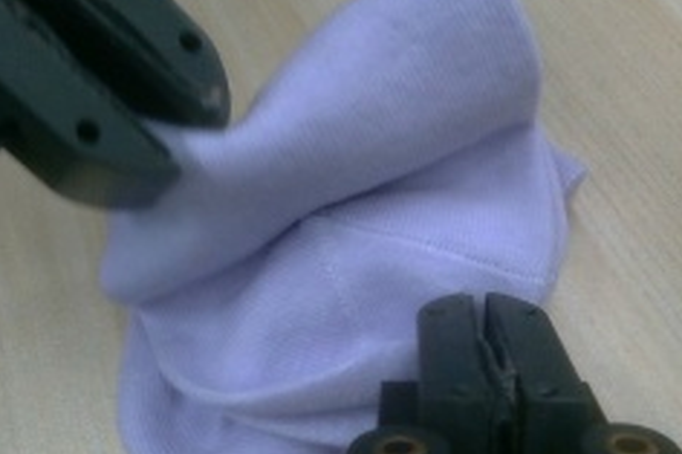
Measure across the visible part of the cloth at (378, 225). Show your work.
True span ≈ 9.3 cm
Edges: (118, 393), (539, 122)
Span in the image = √((539 − 118)² + (393 − 122)²) = 501 px
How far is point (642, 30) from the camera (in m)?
0.152
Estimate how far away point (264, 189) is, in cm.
9.2
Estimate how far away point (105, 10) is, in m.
0.080
